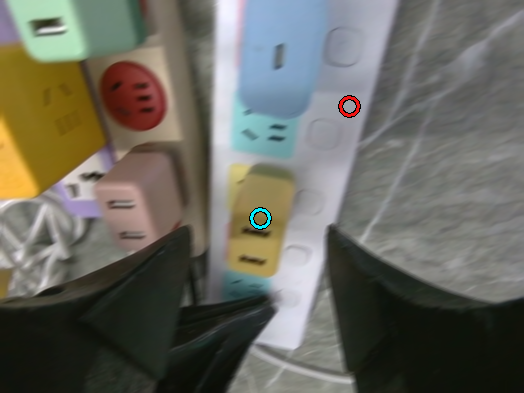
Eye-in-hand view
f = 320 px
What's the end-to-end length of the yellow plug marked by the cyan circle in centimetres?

about 6 centimetres

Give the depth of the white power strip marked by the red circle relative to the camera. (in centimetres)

about 16 centimetres

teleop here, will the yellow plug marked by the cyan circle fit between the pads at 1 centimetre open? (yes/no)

no

